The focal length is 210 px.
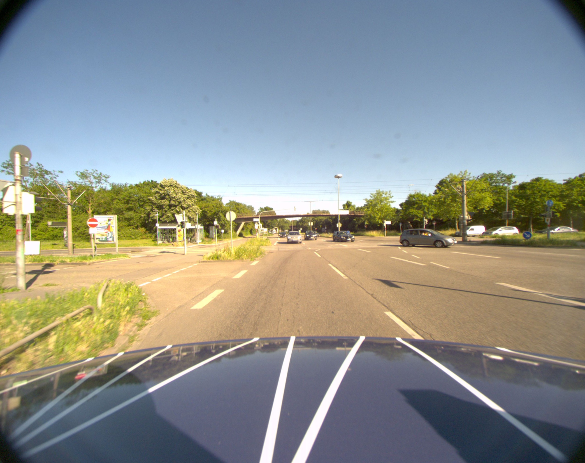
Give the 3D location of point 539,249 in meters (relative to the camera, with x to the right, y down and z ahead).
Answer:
(17.13, 1.07, 14.31)

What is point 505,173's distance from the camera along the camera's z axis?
4877 centimetres

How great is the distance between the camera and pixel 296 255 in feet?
49.1

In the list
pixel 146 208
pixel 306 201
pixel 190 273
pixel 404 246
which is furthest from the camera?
pixel 306 201

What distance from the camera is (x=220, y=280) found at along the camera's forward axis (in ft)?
25.3

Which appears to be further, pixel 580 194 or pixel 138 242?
pixel 580 194

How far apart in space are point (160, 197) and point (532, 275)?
40.2m

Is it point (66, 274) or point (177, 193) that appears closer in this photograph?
point (66, 274)

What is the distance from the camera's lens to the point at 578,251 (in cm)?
1246

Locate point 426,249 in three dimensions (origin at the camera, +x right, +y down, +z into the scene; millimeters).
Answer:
(10566, 1236, 16359)

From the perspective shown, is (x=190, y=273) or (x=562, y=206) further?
(x=562, y=206)

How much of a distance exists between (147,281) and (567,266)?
53.5 feet

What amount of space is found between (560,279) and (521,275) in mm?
798

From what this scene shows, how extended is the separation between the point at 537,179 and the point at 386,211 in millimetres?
36220

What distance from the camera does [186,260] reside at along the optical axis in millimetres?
13676

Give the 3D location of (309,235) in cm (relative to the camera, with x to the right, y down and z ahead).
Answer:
(268, 27, 3578)

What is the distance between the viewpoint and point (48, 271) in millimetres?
10074

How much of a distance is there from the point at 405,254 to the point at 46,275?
18.8 m

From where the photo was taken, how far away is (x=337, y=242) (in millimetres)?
27233

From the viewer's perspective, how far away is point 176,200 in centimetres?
3305

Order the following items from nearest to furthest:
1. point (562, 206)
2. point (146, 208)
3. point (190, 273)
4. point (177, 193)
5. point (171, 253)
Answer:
point (190, 273) < point (171, 253) < point (177, 193) < point (146, 208) < point (562, 206)

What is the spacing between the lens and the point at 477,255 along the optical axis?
12027 mm

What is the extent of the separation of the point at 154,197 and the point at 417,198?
2311 inches
